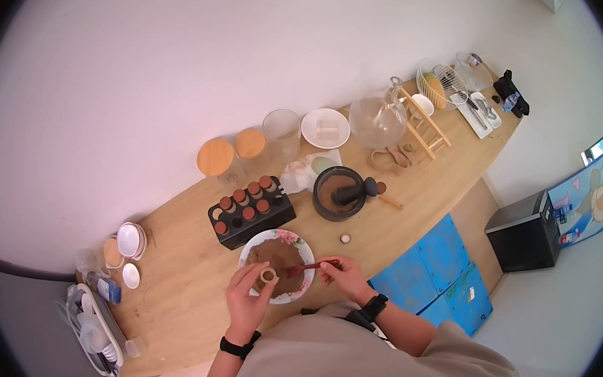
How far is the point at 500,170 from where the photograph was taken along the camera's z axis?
4.054 feet

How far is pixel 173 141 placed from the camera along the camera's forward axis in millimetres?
538

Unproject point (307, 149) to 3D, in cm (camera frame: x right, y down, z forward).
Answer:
(1.8, -12.2, 68.8)

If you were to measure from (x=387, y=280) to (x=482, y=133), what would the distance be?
0.901 m

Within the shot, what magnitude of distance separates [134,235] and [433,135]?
1.058 meters

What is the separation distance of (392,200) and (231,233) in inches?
18.56

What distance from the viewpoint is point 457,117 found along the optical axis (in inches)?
30.92

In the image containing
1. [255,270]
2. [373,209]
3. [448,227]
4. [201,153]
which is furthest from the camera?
[448,227]

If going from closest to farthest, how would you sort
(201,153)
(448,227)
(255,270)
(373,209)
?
(255,270) < (201,153) < (373,209) < (448,227)

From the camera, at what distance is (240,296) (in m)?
0.349

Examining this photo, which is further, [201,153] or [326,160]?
[326,160]

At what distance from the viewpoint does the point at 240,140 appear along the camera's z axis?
0.557 m

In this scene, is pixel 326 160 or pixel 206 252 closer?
pixel 206 252

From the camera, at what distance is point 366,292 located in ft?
1.375

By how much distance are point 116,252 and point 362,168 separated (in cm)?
89.4

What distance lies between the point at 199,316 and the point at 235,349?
0.287 m

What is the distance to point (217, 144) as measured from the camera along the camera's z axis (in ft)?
1.707

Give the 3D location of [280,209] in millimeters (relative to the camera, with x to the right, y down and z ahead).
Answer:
(-53, 52, 551)

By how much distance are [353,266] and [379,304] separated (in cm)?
11.0

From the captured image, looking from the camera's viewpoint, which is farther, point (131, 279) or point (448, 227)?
point (448, 227)

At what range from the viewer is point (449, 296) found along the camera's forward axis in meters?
1.067

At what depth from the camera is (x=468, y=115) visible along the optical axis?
0.763 metres

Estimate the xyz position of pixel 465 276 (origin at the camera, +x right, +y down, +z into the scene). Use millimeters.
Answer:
(1101, 600, 1091)
